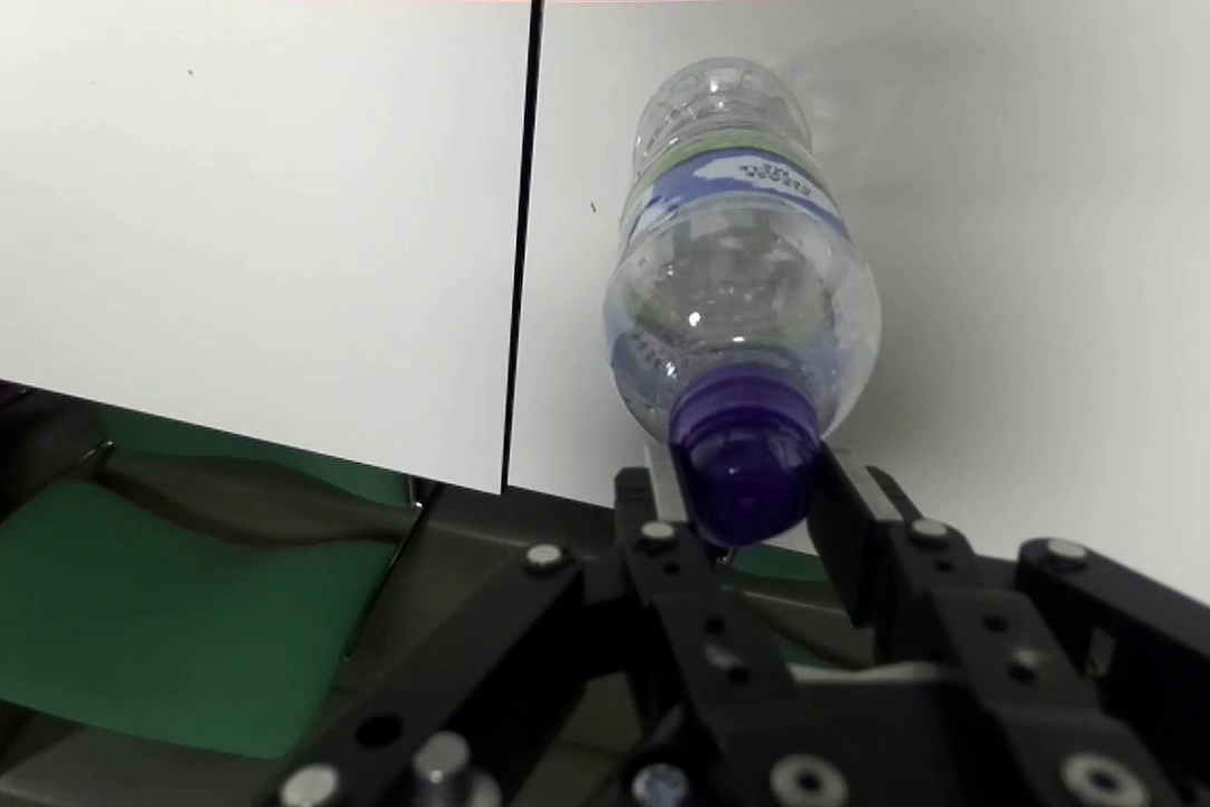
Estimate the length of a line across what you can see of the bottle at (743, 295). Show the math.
Physical size ~ 6.3 cm
Edges: (609, 353), (854, 248)
Size in the image = sqrt((854 - 609)**2 + (353 - 248)**2) = 267 px
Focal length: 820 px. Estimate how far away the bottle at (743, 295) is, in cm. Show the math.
Depth = focal length * physical size / size in the image = 820 * 6.3 / 267 = 19.3 cm
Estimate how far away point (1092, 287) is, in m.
0.398
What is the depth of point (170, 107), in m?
0.434
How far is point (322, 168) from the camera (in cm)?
43.8
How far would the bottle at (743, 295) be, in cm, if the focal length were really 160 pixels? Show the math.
Depth = focal length * physical size / size in the image = 160 * 6.3 / 267 = 3.8 cm
